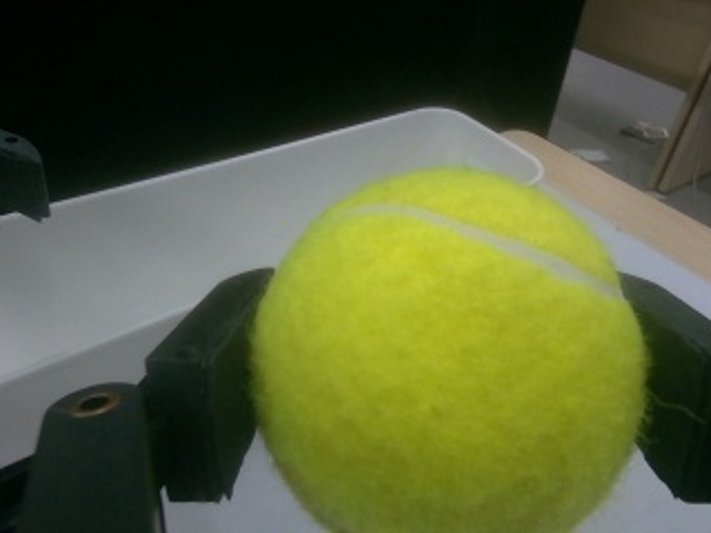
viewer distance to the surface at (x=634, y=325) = 7.0 cm
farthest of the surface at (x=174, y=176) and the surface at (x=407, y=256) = the surface at (x=174, y=176)
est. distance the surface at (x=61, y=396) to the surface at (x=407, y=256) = 15.6 cm
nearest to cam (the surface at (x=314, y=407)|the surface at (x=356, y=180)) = the surface at (x=314, y=407)
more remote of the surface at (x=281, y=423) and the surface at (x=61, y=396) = the surface at (x=61, y=396)
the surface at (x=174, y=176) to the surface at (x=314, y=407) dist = 20.5 cm
